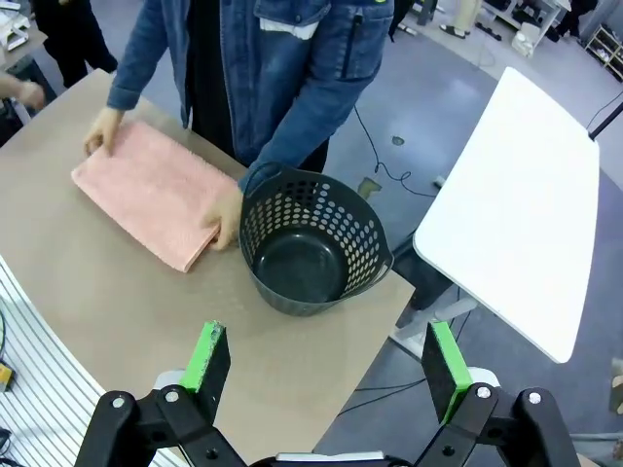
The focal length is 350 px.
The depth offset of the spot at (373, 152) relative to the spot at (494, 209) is 116cm.
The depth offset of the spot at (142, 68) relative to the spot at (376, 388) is -88cm.
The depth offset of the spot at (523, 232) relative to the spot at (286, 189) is 28cm.
